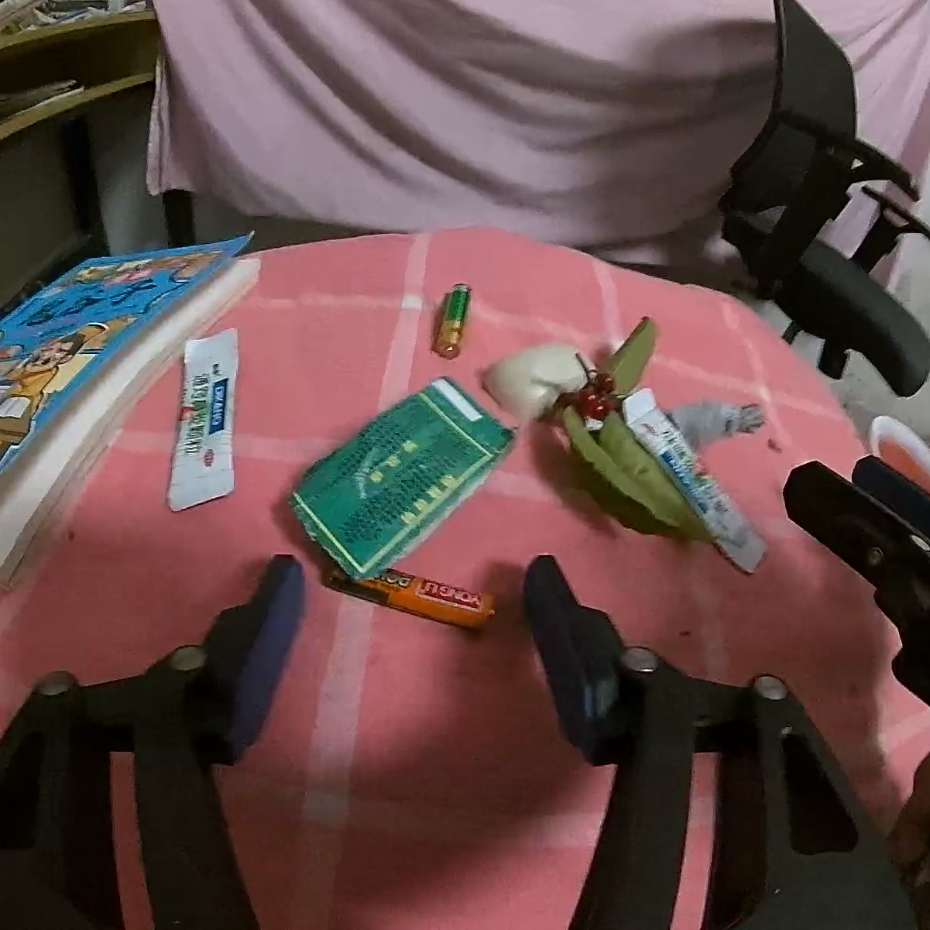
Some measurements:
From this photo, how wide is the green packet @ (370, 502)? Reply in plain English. Best guess: 3.0 centimetres.
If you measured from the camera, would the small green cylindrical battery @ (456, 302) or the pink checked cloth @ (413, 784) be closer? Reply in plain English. It's the pink checked cloth.
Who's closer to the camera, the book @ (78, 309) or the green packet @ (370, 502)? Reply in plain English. I'd say the green packet.
